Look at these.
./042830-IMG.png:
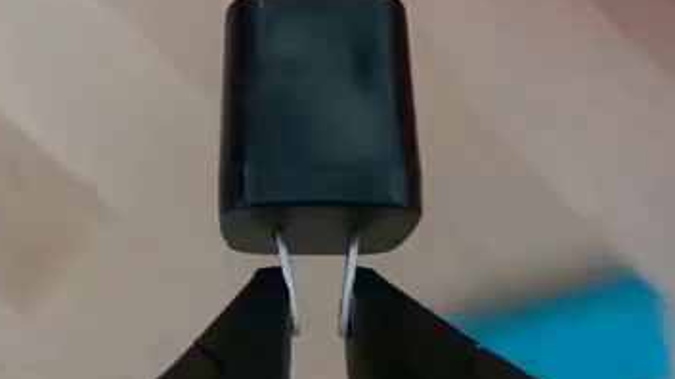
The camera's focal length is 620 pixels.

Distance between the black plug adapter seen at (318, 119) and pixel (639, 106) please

approx. 13.1 cm

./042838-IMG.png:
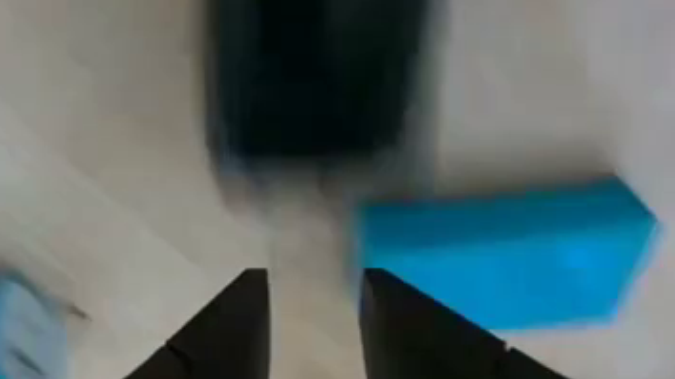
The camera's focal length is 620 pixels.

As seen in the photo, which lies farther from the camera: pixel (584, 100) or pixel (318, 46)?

pixel (584, 100)

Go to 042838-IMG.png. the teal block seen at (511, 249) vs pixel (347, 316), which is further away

pixel (347, 316)

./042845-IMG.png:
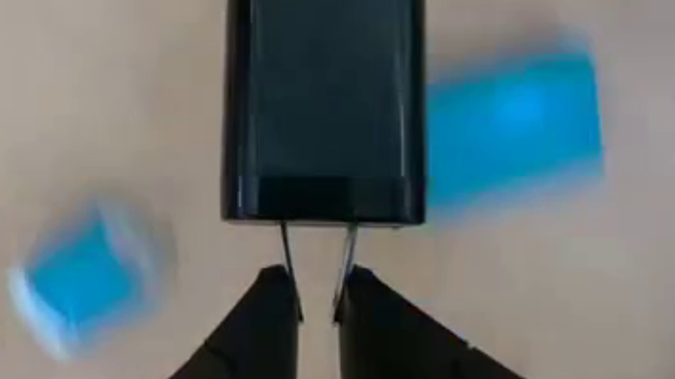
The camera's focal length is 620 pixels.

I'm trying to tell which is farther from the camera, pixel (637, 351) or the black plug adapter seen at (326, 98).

pixel (637, 351)

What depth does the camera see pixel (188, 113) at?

approx. 18.1 cm

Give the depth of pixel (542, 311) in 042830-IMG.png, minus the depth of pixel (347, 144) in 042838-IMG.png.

7.5 cm

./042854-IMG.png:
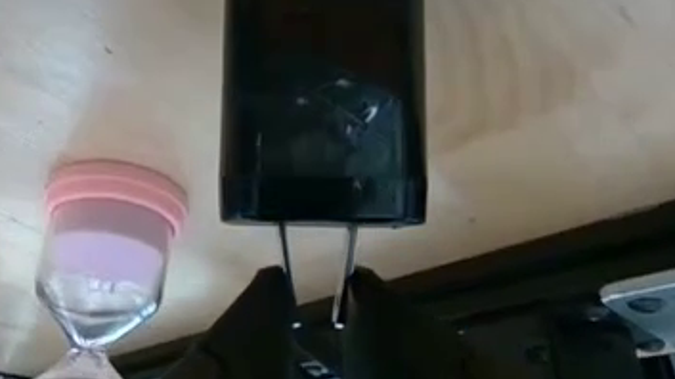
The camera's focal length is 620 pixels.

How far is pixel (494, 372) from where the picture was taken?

approx. 7.1 cm

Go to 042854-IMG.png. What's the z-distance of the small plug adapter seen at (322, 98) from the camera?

approx. 10.1 cm

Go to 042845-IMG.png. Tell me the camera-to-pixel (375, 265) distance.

approx. 20.7 cm

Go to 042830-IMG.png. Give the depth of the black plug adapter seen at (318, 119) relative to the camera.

approx. 9.1 cm

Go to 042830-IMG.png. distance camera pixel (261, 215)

approx. 8.9 cm

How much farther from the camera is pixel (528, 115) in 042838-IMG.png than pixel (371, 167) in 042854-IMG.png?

3.5 cm

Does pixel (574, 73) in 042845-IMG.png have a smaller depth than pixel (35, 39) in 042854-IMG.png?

no

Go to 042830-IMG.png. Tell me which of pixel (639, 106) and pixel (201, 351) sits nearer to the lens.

pixel (201, 351)

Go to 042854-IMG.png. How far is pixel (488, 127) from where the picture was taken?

approx. 15.4 cm

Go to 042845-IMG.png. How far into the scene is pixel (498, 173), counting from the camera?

approx. 18.1 cm

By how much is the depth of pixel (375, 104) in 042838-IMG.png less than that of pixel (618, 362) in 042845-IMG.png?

11.9 cm

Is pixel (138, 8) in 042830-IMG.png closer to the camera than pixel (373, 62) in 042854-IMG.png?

no

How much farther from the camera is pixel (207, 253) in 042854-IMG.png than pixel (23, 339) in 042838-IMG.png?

8.1 cm

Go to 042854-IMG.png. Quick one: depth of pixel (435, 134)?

approx. 15.7 cm

